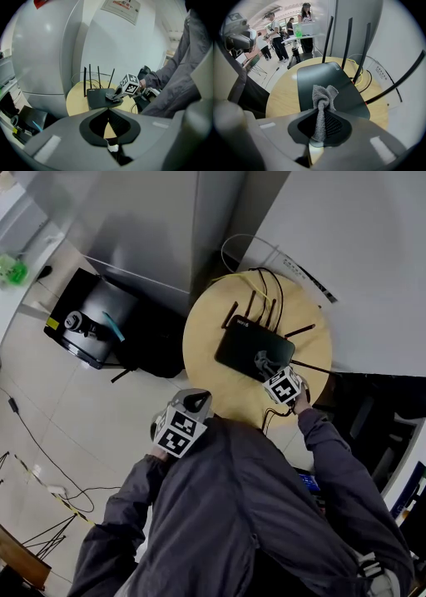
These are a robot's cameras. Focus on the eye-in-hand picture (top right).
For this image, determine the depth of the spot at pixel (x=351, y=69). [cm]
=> 24.3 cm.
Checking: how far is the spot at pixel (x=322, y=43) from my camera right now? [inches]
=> 13.7 in.
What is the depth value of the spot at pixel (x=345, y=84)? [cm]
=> 14.1 cm.
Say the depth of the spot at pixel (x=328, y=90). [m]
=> 0.118 m.
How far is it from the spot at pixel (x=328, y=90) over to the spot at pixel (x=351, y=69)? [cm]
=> 21.9 cm.
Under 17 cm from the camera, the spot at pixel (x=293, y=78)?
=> No.
